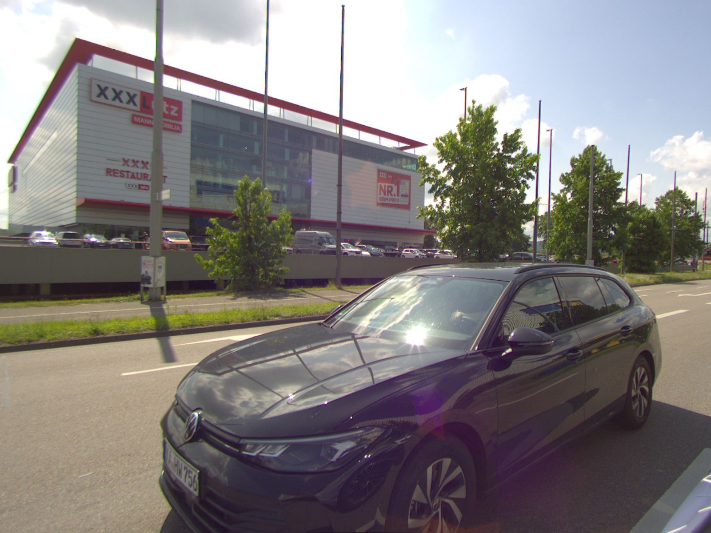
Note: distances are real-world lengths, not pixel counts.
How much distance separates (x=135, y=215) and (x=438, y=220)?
5505 cm

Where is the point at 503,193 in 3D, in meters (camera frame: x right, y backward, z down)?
(8.88, -26.25, -4.19)

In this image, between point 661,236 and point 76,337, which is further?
point 661,236

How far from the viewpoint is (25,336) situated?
304 inches

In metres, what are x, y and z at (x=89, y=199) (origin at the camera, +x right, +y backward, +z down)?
(-34.51, -57.83, -8.41)

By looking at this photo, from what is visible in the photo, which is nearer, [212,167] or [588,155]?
[588,155]

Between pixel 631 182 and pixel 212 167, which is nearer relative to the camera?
pixel 631 182

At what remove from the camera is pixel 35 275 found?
16.0 metres

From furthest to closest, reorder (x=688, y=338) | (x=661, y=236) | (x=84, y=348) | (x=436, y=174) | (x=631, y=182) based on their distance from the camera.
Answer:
(x=661, y=236) > (x=631, y=182) > (x=436, y=174) > (x=688, y=338) > (x=84, y=348)

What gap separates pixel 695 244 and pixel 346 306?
6338 cm

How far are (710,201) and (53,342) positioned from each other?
3038 inches

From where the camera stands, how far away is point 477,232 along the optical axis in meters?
24.4

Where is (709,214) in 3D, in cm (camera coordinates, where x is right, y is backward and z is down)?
(4980, -6103, -705)

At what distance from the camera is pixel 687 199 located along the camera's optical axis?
2049 inches

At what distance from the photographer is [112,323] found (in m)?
9.08

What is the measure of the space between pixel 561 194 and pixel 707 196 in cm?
4249

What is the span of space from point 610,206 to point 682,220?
24.6 metres

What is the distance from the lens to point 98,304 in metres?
12.1

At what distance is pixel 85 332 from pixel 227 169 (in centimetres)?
7204

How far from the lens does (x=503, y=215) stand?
24.4 metres

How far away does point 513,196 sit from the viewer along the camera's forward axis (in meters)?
22.9

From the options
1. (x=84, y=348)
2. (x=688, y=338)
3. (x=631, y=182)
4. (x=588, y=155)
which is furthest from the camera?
(x=631, y=182)

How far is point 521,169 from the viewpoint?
84.1ft
